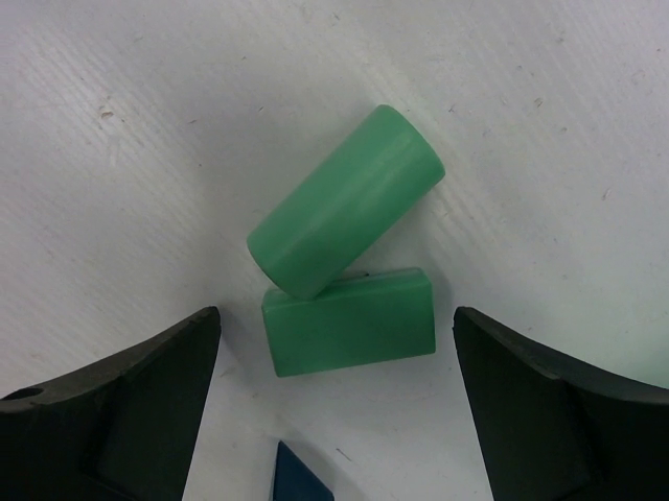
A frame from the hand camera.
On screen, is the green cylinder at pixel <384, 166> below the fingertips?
No
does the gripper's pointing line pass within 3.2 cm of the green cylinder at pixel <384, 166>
No
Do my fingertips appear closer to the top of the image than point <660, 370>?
Yes
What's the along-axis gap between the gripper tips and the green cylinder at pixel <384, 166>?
1.2 cm
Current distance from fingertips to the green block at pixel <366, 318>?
1.3 cm
